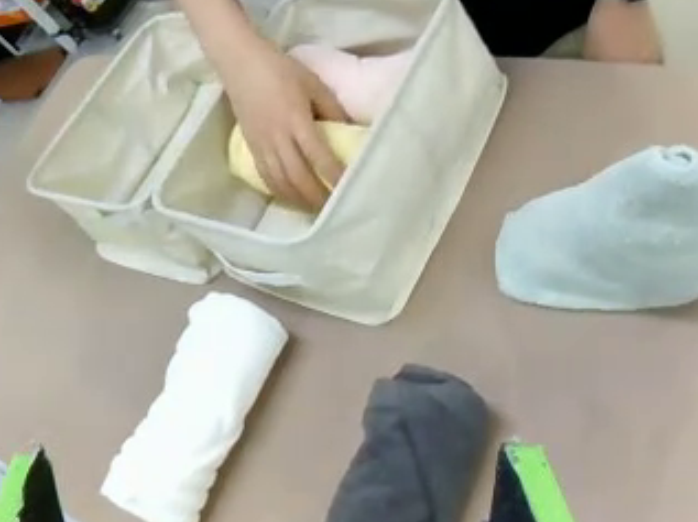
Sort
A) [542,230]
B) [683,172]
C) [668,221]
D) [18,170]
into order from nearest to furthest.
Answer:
1. [683,172]
2. [668,221]
3. [542,230]
4. [18,170]

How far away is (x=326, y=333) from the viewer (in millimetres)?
716

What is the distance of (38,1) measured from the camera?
10.460 feet

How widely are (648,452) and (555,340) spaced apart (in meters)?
0.119

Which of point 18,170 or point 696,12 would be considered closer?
point 18,170

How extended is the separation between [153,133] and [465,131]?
438 mm

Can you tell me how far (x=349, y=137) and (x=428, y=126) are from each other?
3.34 inches

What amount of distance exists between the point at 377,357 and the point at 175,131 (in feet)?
1.528

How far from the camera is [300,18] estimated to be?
801 mm

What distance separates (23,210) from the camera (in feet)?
3.580

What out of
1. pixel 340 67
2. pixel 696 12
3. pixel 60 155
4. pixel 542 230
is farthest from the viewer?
pixel 696 12

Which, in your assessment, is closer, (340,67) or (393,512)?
(393,512)

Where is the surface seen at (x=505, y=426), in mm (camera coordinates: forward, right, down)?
(591, 119, 125)

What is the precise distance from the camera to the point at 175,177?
2.422 ft

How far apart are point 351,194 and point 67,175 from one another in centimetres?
43.5

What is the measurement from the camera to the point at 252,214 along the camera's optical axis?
32.28 inches

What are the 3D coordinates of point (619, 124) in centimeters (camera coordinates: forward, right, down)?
(67.7, 24.2, -11.9)

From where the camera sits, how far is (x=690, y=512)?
0.491 m

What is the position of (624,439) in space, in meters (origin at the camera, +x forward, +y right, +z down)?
(0.540, 0.197, 0.127)

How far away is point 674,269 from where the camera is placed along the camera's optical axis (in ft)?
1.674

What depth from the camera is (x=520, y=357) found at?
613 mm

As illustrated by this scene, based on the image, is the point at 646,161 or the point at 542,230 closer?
the point at 646,161

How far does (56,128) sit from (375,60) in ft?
2.034
